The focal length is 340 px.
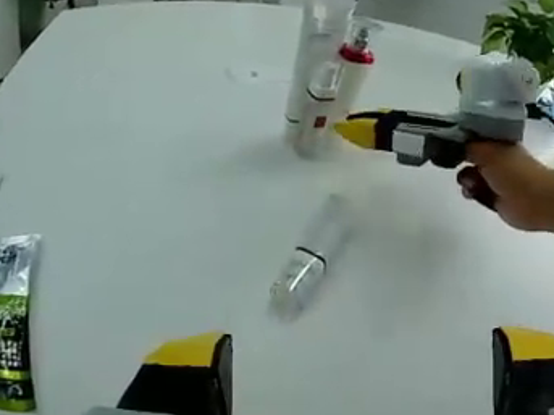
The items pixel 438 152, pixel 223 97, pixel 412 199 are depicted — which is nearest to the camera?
pixel 438 152

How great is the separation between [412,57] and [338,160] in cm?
62.0

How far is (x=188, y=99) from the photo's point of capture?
1.520 feet

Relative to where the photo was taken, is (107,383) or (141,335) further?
(141,335)

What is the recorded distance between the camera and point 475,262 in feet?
1.038

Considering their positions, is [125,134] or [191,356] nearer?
[191,356]

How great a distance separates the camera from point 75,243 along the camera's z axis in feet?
0.886

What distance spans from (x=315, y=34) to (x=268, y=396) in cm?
33.3

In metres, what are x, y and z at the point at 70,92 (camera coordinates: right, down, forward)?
(-0.333, -0.162, 0.439)

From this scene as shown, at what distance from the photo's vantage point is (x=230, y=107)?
1.526 ft

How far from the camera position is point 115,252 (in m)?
0.273

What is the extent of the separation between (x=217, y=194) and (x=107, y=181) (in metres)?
0.122

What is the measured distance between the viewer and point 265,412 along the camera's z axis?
0.200 m

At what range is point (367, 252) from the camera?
0.313m

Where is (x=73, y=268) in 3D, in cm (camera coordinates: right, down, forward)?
(-17.7, 5.4, 25.2)

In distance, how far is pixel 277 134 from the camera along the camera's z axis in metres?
0.431

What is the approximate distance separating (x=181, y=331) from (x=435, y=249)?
0.837 feet

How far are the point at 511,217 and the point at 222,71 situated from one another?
0.486 metres

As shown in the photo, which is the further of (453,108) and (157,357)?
(453,108)

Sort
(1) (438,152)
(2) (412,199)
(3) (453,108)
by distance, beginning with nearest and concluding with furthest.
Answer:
(1) (438,152), (2) (412,199), (3) (453,108)

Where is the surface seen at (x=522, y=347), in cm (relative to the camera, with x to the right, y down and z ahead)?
(7.6, 4.9, 8.3)

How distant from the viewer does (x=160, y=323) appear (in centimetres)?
23.6

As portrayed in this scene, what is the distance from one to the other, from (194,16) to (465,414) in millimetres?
930
